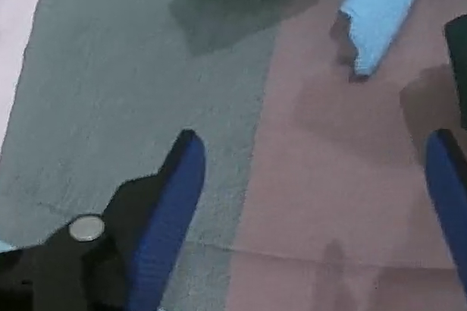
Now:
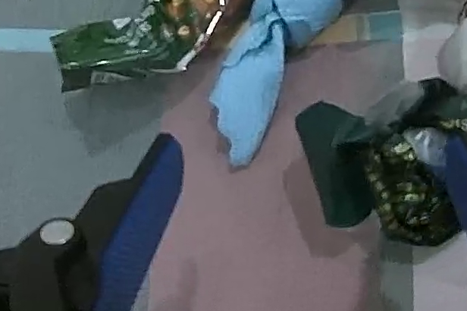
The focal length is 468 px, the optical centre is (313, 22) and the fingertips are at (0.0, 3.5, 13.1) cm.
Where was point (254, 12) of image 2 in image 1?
out of view
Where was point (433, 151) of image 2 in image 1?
out of view
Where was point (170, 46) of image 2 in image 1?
out of view
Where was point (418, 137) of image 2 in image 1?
out of view
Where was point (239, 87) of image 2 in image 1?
[372, 0]
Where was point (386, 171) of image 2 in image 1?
out of view
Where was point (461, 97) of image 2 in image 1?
out of view
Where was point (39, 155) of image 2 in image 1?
[132, 53]
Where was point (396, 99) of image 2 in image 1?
out of view
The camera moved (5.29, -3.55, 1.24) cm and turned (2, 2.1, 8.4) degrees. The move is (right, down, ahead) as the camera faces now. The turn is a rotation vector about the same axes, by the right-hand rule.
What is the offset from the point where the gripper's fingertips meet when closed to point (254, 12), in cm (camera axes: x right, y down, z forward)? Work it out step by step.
Same point in image 1: out of view, so can't triangulate
Depth ≈ 22.1 cm
Right of the camera = (x − centre x) × depth / focal length = (254 − 313) × 22.1 / 468 = -2.8 cm
Down from the camera = (y − centre y) × depth / focal length = (12 − 22) × 22.1 / 468 = -0.5 cm
From the fingertips = (right, down, depth) − fingertips = (-2.8, -0.5, 22.1) − (0.0, 3.5, 13.1) = (-2.8, -4.0, 9.0) cm
Would the fingertips close on that exact spot? no
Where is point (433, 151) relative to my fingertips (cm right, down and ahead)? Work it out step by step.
Same point in image 1: out of view, so can't triangulate
Depth ≈ 15.8 cm
Right of the camera ≈ 4.3 cm
Down from the camera ≈ 4.6 cm
From the fingertips = (right, down, depth) − fingertips = (4.3, 4.6, 15.8) − (0.0, 3.5, 13.1) = (4.3, 1.1, 2.7) cm
Would the fingertips close on that exact spot? no
